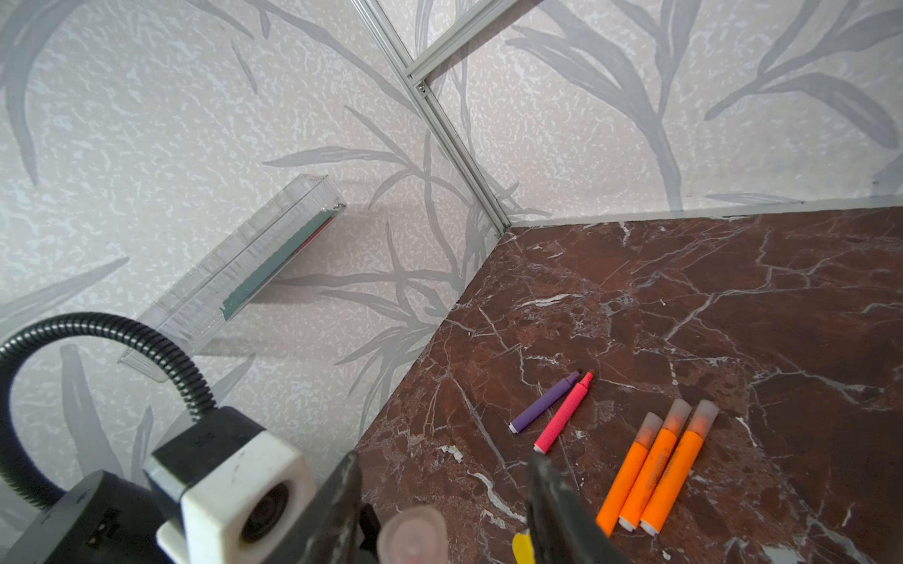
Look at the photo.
**Suppose someone pokes the orange handle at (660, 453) so it slides left in the picture; does it go away from the centre or toward the centre of the frame?**
toward the centre

**Which half of the photo could you skip when looking for the orange handle, right or left?**
left

